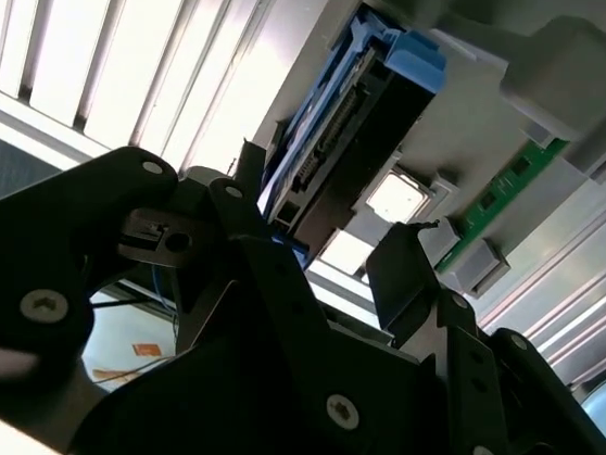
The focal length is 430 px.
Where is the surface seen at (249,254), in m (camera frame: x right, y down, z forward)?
(-0.011, 0.006, 0.087)

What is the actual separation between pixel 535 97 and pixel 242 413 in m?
0.128

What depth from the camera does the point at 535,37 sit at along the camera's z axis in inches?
5.50

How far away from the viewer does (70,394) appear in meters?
0.062

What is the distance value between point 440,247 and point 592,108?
0.576 ft

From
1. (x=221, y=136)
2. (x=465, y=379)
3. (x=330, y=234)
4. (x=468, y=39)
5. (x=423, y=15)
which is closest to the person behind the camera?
(x=465, y=379)

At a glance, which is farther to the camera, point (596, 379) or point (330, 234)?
point (596, 379)

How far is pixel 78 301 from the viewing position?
6.5cm

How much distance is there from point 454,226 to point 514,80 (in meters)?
0.180

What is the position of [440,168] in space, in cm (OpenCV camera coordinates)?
(9.3, -4.0, 29.3)

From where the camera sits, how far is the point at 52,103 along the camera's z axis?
0.959 ft

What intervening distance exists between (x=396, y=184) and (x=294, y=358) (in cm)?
23.8

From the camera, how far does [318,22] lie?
254 millimetres

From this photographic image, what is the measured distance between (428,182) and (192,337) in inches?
9.26

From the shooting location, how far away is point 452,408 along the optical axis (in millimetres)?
75

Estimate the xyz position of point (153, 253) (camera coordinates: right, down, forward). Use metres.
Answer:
(-0.036, 0.006, 0.103)

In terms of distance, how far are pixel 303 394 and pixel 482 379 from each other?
0.042m

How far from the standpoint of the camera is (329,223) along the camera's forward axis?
151 mm

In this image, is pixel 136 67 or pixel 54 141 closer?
pixel 136 67

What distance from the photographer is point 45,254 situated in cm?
6.9

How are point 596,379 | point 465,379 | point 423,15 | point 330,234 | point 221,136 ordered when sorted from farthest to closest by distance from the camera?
point 596,379 → point 221,136 → point 423,15 → point 330,234 → point 465,379

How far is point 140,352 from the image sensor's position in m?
1.365
